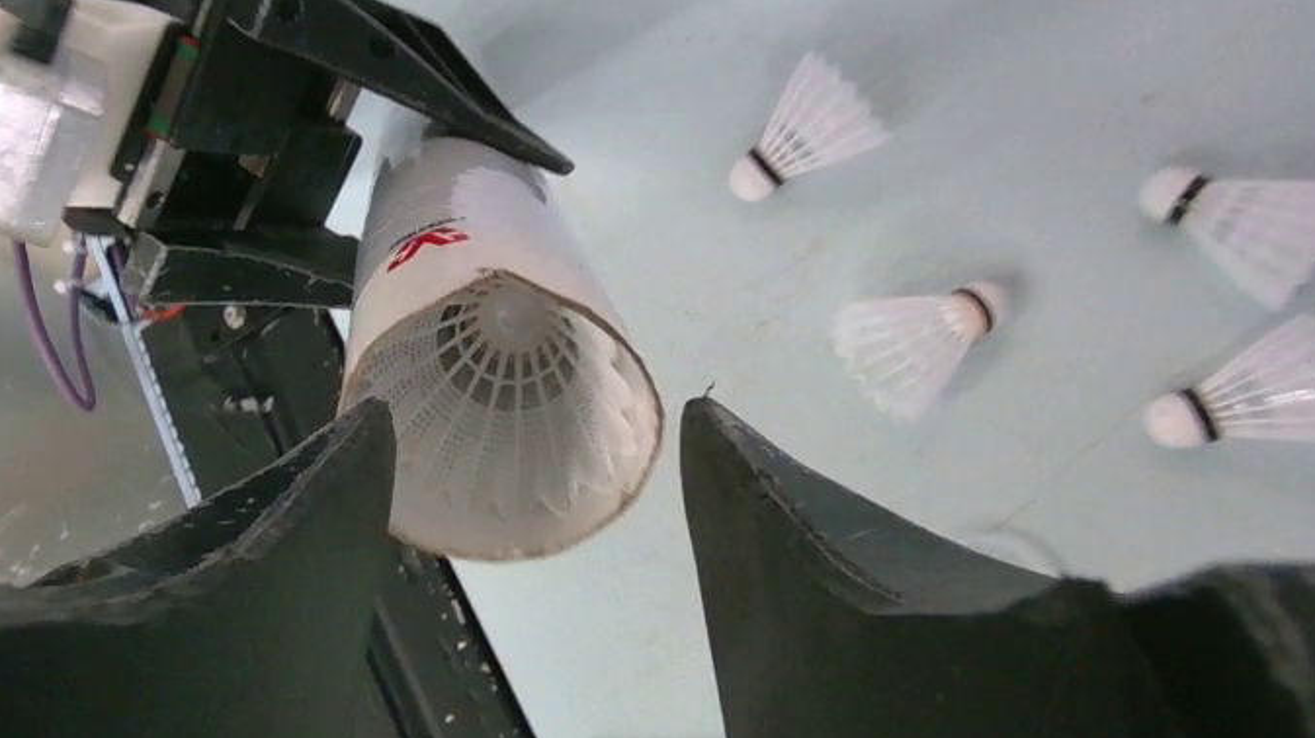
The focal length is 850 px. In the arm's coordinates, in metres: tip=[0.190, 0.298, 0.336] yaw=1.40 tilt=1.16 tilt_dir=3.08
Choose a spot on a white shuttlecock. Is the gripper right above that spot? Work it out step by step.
White shuttlecock: pixel (1263, 223)
Spot straight below the gripper: (588, 442)
Gap right in the picture ≈ 0.271 m
Gap up in the picture ≈ 0.116 m
Picture right, in the arm's axes = (cos(yaw), sin(yaw)) = (cos(1.40), sin(1.40)) = (0.170, 0.985)
Picture up, in the arm's axes = (-sin(yaw), cos(yaw)) = (-0.985, 0.170)
Move = gap right · picture right + gap up · picture up = 0.271 · (0.170, 0.985) + 0.116 · (-0.985, 0.170) = (-0.068, 0.287) m
Goal = tip + move = (0.190, 0.298) + (-0.068, 0.287) = (0.122, 0.585) m
Length of the move = √((-0.068)² + 0.287²) = 0.295 m
Lined up (within 0.02 m)? 0.295 ≥ 0.02, so no
